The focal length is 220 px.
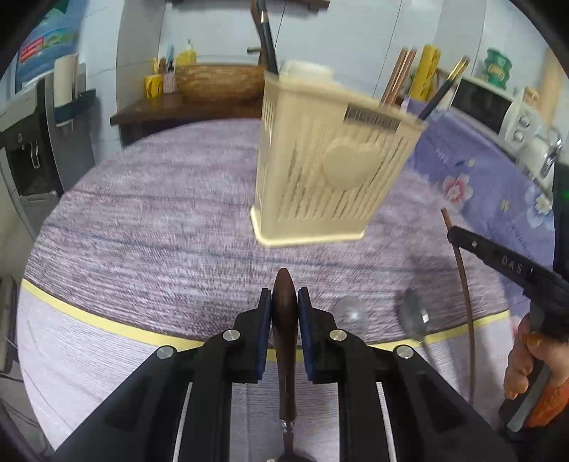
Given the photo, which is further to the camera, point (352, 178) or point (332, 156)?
point (352, 178)

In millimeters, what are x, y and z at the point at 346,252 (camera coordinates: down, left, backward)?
(15, -69, -239)

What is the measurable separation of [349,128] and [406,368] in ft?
0.500

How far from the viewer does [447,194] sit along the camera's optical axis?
644 mm

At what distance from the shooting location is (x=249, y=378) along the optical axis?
0.215 ft

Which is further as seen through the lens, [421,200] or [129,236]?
[421,200]

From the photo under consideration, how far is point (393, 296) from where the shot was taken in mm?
207

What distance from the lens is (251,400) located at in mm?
122

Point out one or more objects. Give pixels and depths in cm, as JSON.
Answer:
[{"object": "cream utensil holder", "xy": [319, 170], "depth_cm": 16.8}, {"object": "dark wooden handle", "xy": [284, 312], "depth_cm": 11.7}]

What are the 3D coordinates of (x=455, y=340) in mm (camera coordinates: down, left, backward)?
(118, -197, -173)

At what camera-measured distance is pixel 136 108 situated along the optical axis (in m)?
0.561

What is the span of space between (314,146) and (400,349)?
0.455ft

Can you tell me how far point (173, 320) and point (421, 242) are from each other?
1.077ft

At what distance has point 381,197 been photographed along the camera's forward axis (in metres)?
0.212

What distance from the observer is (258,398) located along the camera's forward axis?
12.3 cm

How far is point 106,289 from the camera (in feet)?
0.487

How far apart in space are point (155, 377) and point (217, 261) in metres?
0.150

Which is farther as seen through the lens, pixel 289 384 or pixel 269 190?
pixel 269 190
